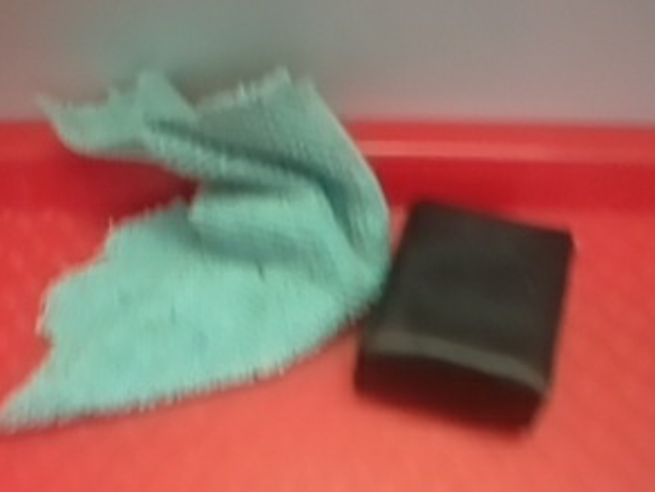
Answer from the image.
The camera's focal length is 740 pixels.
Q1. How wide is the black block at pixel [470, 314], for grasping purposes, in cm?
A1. Approx. 4 centimetres

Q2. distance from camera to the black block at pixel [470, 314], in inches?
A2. Approx. 6 inches

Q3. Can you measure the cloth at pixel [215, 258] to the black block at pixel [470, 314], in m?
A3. Approx. 0.07 metres

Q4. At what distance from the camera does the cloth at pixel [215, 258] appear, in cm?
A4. Approx. 19 centimetres

